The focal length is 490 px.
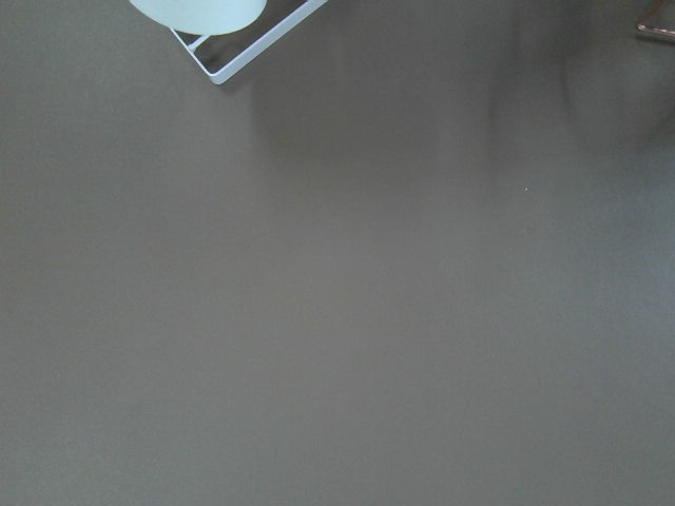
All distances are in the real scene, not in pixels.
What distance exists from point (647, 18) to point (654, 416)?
0.864 ft

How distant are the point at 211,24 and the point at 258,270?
0.492ft

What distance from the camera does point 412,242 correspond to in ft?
1.059

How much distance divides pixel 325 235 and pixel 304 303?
1.83 inches

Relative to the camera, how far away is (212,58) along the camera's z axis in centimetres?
32.6

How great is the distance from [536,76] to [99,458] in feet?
1.255

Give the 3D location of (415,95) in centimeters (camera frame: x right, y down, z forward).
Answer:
(5.2, -10.7, 32.8)

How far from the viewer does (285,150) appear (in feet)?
1.076

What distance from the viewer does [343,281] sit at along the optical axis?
0.322 meters

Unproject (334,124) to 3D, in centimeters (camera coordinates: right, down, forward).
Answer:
(-0.2, -8.8, 32.8)

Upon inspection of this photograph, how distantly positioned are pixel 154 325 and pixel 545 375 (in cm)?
25.7

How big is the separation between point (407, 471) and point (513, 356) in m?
0.101

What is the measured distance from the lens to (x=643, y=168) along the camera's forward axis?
0.322m

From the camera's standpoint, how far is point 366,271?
12.69 inches

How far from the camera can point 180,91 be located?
13.03 inches

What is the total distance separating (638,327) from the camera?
1.041ft

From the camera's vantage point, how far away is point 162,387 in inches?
12.64

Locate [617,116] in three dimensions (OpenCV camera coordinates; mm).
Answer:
(185, -93, 325)
